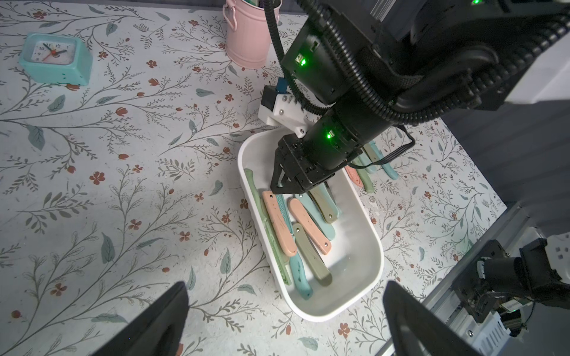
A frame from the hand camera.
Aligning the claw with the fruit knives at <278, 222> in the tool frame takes 9 millimeters to the left and 104 millimeters down.
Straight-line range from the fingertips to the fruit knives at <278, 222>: 207 millimeters.
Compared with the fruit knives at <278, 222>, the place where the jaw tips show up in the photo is lower.
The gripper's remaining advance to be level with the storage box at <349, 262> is 168 millimeters.
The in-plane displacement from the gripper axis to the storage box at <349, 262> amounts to 105 millimeters to the right and 172 millimeters down.
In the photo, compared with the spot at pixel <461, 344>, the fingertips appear higher.
